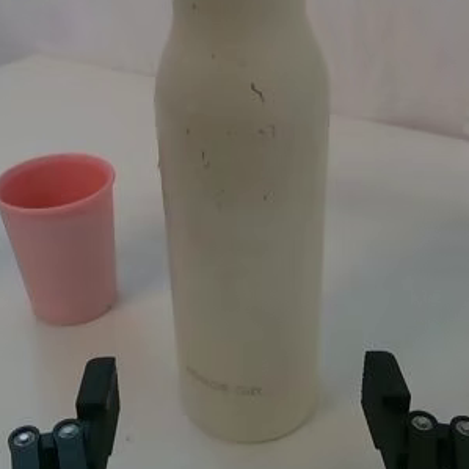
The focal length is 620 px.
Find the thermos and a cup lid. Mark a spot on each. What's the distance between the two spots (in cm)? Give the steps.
Thermos: at (242, 243), depth ≈ 23.2 cm
Cup lid: at (58, 236), depth ≈ 32.4 cm
Difference across the image ≈ 9.3 cm
Depth difference = 32.4 - 23.2 = 9.2 cm
Total distance = sqrt(difference across the image^2 + depth difference^2) = sqrt(9.3^2 + 9.2^2) = 13.1 cm
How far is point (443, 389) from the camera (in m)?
0.30
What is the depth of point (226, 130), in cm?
20.9
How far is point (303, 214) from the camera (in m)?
0.23
